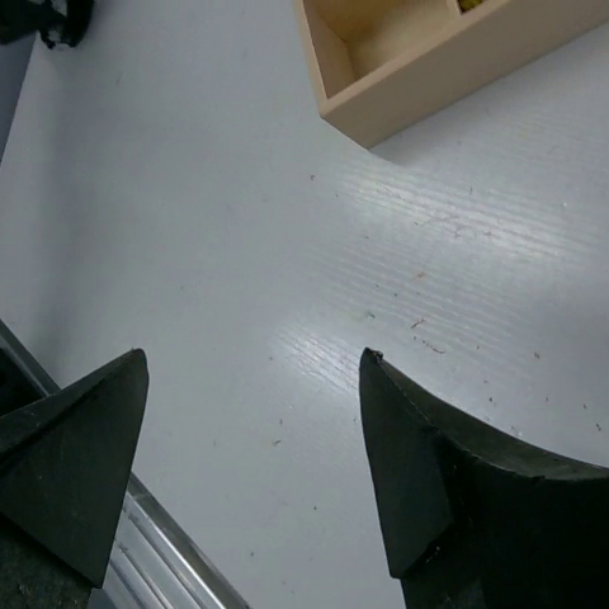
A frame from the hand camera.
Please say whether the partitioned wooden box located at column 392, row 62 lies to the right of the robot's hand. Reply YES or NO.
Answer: YES
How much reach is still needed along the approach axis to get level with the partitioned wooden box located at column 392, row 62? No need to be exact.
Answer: About 0.17 meters, forward only.
